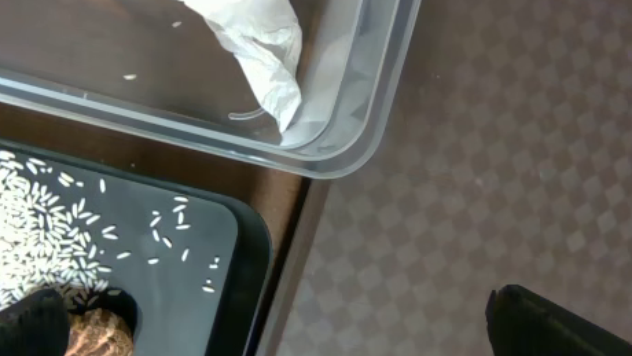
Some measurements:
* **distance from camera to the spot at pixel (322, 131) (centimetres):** 16.4
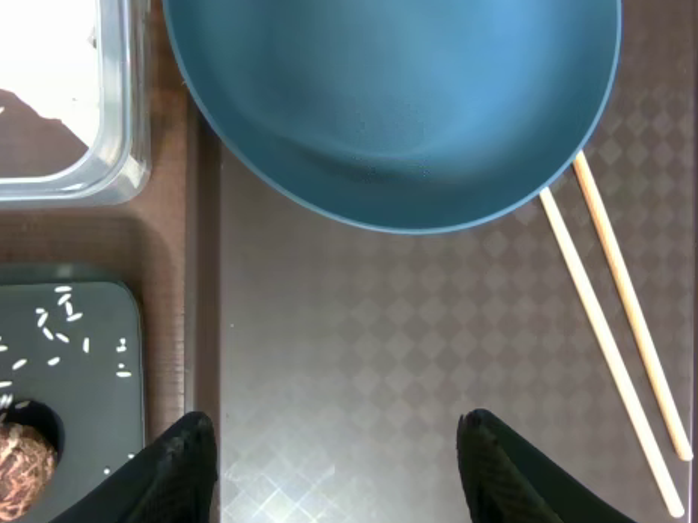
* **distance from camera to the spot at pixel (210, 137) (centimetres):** 23.6
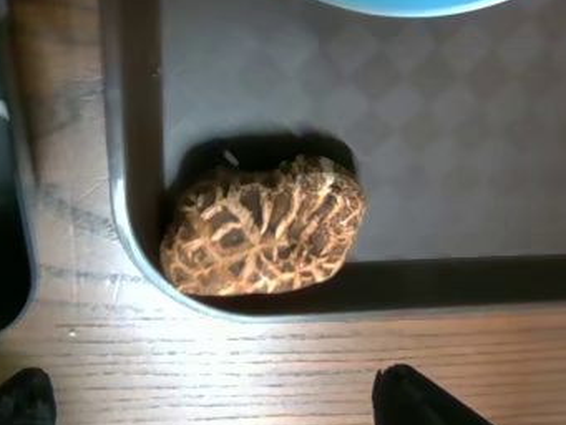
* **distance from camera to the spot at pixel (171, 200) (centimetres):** 16.9
